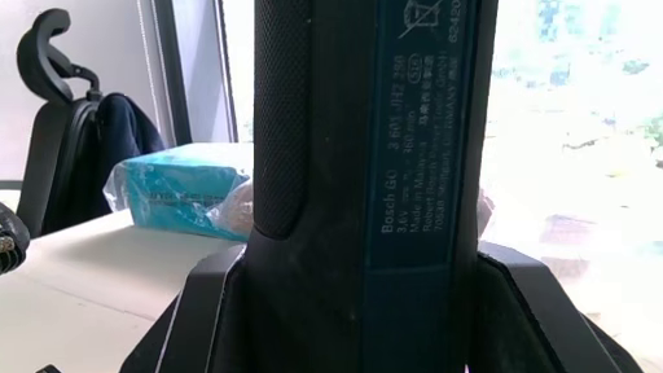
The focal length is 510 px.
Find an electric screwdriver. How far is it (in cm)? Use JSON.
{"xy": [374, 20], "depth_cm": 6.0}
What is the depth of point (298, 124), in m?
0.07
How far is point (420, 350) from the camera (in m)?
0.07
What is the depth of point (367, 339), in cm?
7.1
